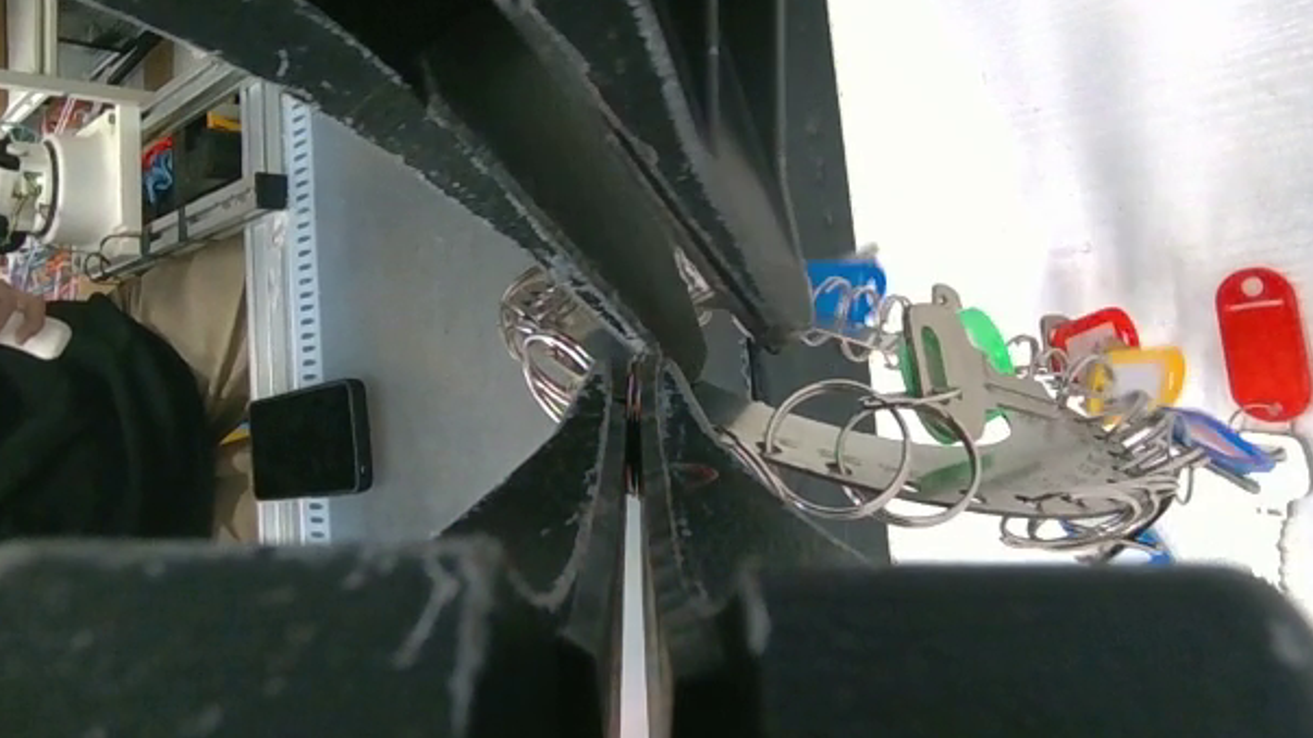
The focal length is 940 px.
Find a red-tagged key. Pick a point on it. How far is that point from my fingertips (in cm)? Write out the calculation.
Where the fingertips would meet: at (636, 379), depth ≈ 14.9 cm
Red-tagged key: at (1261, 318), depth ≈ 29.8 cm
Ahead = object depth - fingertip depth = 29.8 - 14.9 = 14.9 cm
Right of the fingertips ≈ 19.9 cm
Down from the fingertips ≈ -0.1 cm
Total distance = sqrt(ahead^2 + right^2 + down^2) = sqrt(14.9^2 + 19.9^2 + (-0.1)^2) = 24.9 cm
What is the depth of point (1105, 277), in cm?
33.3
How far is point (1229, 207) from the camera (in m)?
0.307
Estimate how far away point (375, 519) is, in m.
0.654
